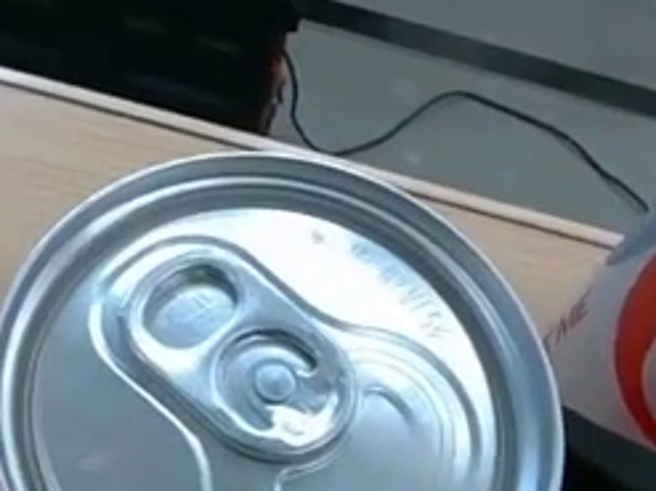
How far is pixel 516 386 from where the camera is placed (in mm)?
93

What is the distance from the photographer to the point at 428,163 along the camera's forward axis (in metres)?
1.507

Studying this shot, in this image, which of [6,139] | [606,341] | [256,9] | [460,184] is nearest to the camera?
[606,341]

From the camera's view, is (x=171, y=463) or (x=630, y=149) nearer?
(x=171, y=463)

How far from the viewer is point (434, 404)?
90 millimetres

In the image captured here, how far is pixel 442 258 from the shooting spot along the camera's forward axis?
98 millimetres

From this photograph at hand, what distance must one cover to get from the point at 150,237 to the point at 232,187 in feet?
0.038

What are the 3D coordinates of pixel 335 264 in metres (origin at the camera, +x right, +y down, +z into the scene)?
(0.000, 0.002, 0.096)

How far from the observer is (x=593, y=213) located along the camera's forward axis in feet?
4.968

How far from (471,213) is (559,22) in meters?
1.619

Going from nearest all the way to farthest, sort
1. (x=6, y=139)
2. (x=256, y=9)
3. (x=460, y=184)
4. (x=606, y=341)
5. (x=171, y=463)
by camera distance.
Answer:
1. (x=171, y=463)
2. (x=606, y=341)
3. (x=6, y=139)
4. (x=256, y=9)
5. (x=460, y=184)

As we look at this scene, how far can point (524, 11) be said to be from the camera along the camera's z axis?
5.833 feet

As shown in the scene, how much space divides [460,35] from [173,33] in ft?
2.314

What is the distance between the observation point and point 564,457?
0.096 m

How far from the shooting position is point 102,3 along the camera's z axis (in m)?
1.152

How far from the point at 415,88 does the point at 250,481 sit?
1557 mm

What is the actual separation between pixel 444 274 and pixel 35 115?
18.5cm

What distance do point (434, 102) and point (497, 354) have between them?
1530 millimetres

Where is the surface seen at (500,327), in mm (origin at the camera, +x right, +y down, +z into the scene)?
(18, 9, 96)

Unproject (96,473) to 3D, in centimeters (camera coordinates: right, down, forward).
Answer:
(-2.2, 2.2, 7.9)

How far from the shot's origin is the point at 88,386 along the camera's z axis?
8.3 centimetres

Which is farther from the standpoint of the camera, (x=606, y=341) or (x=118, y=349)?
(x=606, y=341)
